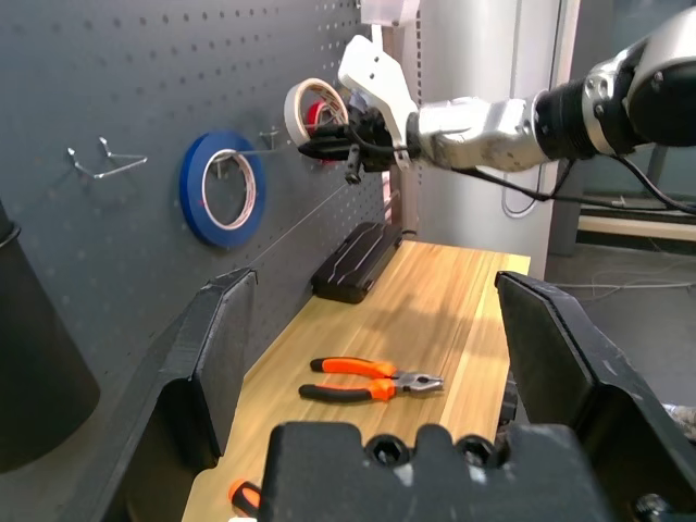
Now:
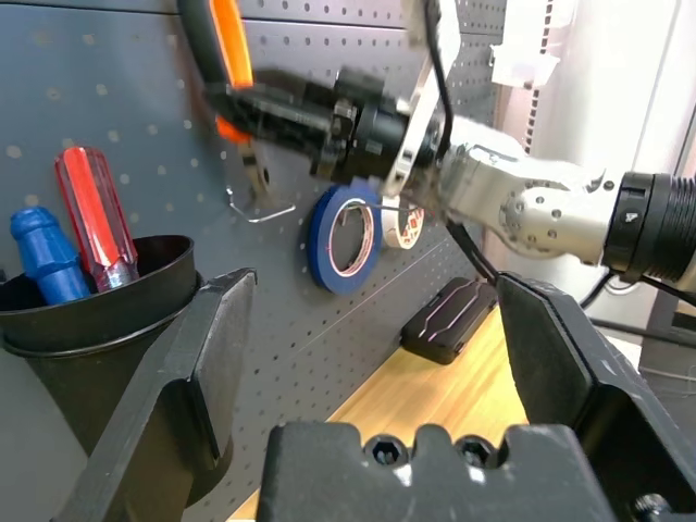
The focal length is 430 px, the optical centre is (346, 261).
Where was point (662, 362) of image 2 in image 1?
[573, 276]
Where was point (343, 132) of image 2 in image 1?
moved
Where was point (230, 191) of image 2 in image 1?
[71, 151]
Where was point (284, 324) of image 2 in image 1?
[172, 284]
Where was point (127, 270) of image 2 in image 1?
out of view
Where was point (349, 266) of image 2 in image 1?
[235, 219]
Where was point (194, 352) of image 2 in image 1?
on the gripper
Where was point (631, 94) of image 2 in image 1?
[499, 24]
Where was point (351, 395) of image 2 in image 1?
[268, 348]
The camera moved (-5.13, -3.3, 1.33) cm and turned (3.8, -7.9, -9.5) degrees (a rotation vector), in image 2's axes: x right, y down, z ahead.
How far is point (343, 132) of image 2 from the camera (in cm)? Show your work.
In image 1: it moved, so can't triangulate
Depth by eye ≈ 26.2 cm
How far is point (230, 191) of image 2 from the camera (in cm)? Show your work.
In image 1: (71, 151)
Lens distortion: small
Without the rotation = (71, 151) rotated by (-3.8, 7.9, 9.5) degrees = (169, 152)
Parallax in x = 169 − 230 = -61 px
Pixels from centre = 169 − 346 = -177 px
Depth = (focal length × move right − pixels from centre × move ahead) / parallax = (430 × (-5.13) − (-177) × 1.33) / (-61) = (-2205.9 − (-235.41)) / (-61) = -1970.49 / (-61) = 32.3 cm
